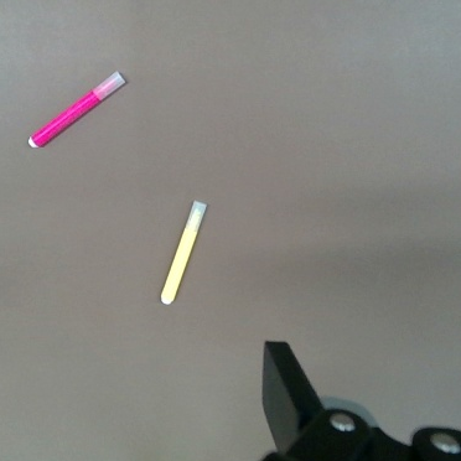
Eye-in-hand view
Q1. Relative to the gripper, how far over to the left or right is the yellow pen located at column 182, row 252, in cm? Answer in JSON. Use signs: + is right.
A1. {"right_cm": 4.3}

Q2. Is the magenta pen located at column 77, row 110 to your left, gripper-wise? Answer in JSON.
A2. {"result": true}

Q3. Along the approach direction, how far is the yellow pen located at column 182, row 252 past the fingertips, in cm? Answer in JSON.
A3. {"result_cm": 40.6}

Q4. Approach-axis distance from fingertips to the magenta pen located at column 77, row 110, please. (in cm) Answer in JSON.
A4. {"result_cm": 40.7}

